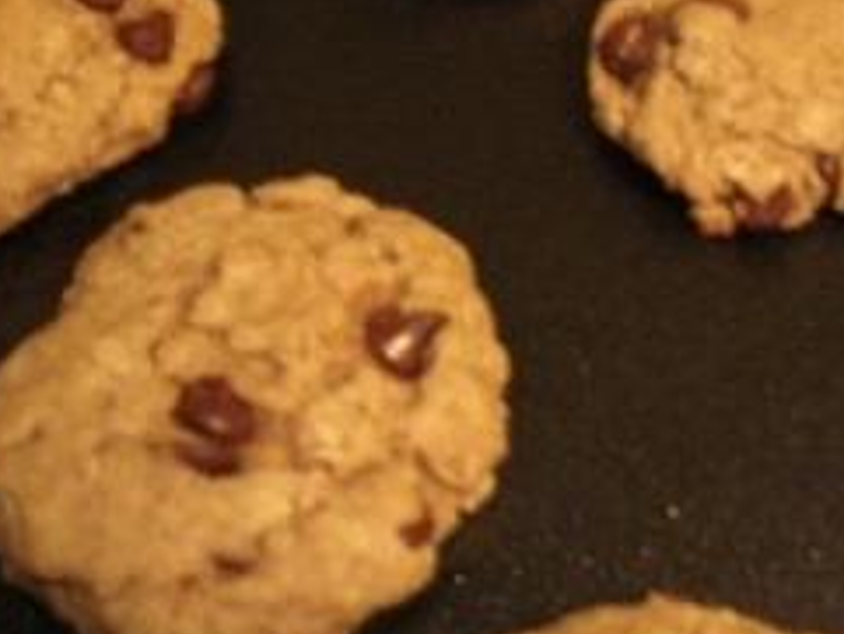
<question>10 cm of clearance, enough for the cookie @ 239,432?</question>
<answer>Yes.</answer>
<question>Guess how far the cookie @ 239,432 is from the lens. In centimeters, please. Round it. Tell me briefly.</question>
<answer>Around 32 cm.</answer>
